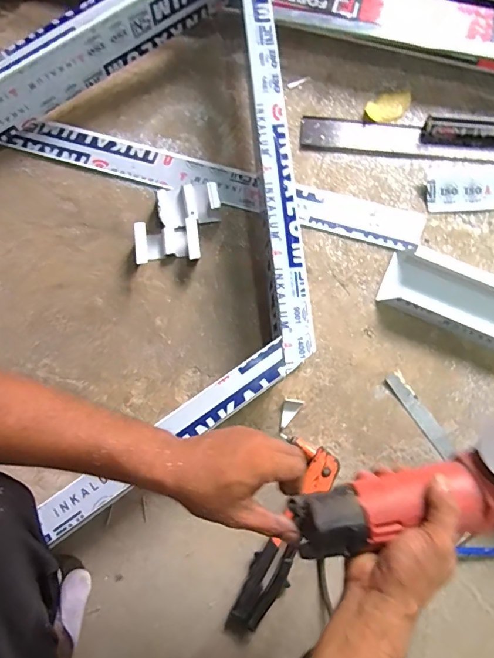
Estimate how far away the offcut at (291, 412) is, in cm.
65.7
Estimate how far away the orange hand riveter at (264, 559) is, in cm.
59.8
